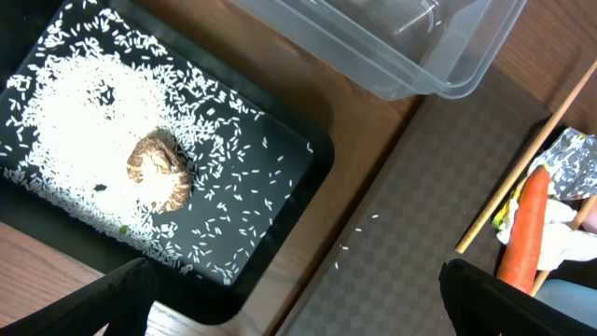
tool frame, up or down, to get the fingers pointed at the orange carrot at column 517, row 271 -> down
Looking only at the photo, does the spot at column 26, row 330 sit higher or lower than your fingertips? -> Lower.
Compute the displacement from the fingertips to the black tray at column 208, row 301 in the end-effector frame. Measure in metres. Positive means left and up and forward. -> +0.083, -0.156, +0.121
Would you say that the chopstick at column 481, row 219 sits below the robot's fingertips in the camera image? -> No.
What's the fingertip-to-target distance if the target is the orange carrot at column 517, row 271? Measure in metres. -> 0.307
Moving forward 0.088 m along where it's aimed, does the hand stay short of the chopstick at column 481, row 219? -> Yes.
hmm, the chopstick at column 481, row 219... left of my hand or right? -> right
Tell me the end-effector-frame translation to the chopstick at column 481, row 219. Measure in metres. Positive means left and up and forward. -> -0.186, -0.111, +0.184
